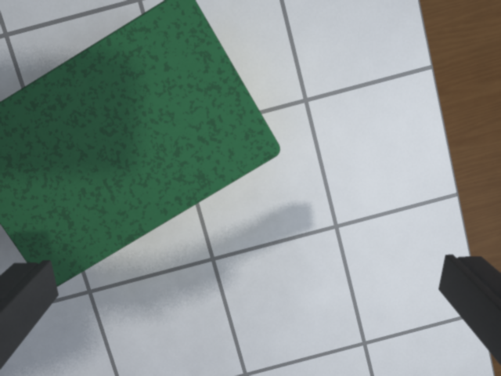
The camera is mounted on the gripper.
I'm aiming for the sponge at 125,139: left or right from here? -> left
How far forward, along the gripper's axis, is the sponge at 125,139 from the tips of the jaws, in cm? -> 3.2
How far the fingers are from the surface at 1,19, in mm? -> 134
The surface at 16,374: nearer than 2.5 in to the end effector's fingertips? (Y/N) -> N
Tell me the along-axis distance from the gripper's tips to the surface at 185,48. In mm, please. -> 39
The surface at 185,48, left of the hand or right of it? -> left
